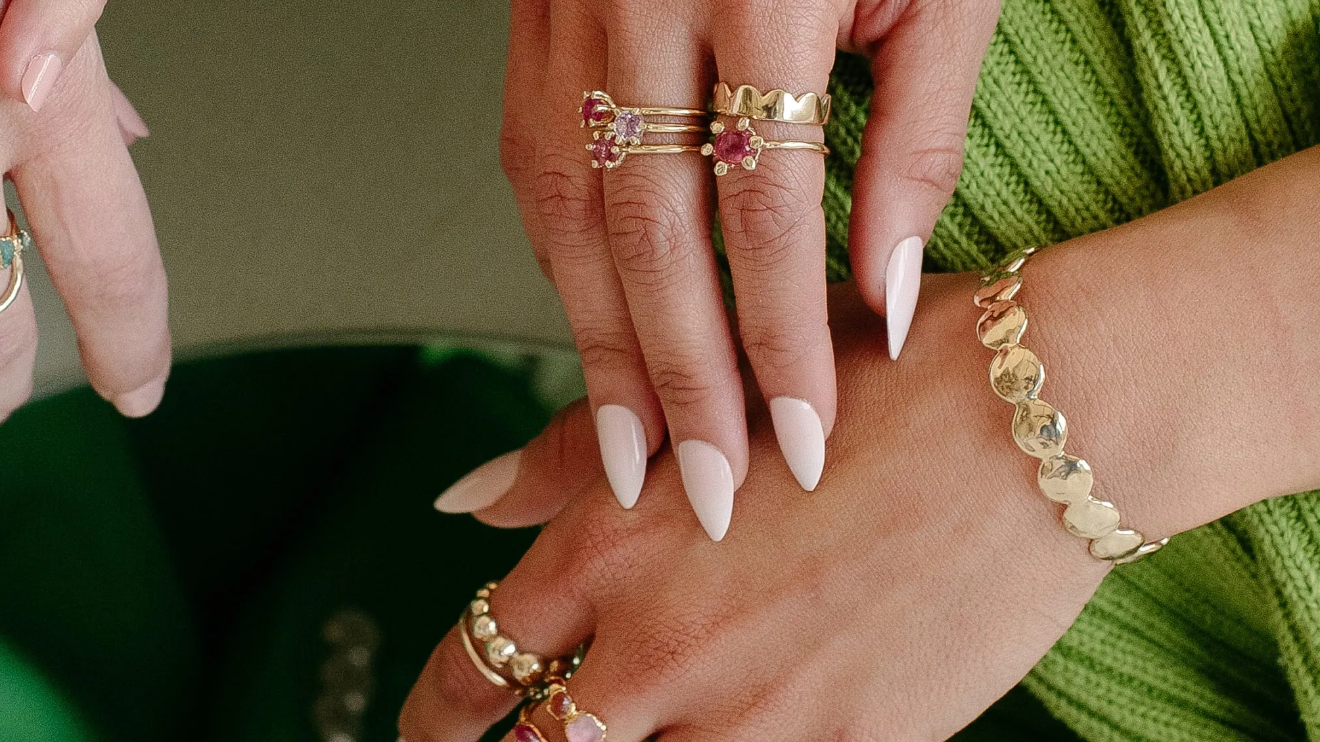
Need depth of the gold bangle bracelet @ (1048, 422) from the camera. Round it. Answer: 48 cm
